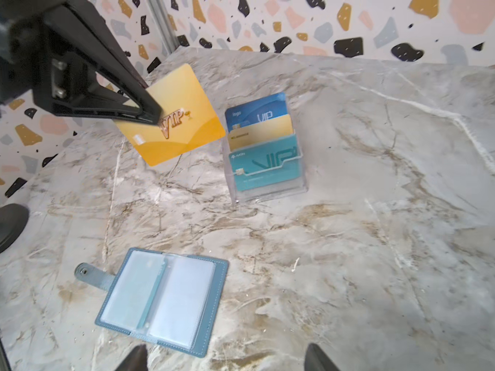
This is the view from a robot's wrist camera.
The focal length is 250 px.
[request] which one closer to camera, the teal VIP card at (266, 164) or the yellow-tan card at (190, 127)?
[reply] yellow-tan card
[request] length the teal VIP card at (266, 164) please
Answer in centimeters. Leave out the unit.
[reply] 8.8
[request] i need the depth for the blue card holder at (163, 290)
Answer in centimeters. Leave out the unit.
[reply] 30.1
